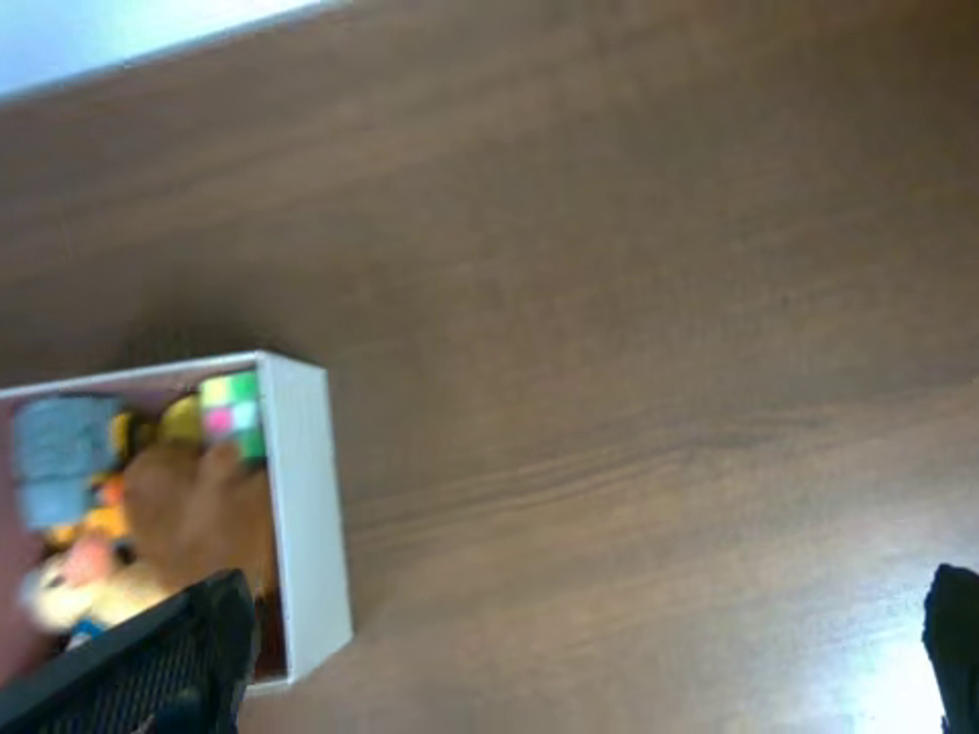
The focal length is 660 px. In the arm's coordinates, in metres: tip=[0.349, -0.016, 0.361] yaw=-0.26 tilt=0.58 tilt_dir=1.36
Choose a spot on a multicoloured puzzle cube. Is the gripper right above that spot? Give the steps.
Multicoloured puzzle cube: at (229, 394)
Going straight down, the gripper lands at: (597, 495)
Error right in the picture ≈ -0.236 m
Error up in the picture ≈ 0.063 m
Picture right, in the arm's axes = (cos(yaw), sin(yaw)) = (cos(-0.26), sin(-0.26)) = (0.966, -0.257)
Picture up, in the arm's axes = (-sin(yaw), cos(yaw)) = (0.257, 0.966)
Move = error right · picture right + error up · picture up = -0.236 · (0.966, -0.257) + 0.063 · (0.257, 0.966) = (-0.212, 0.122) m
Goal = tip + move = (0.349, -0.016) + (-0.212, 0.122) = (0.137, 0.106) m
Distance to move = √((-0.212)² + 0.122²) = 0.245 m
Lined up (within 0.02 m)? 0.245 ≥ 0.02, so no
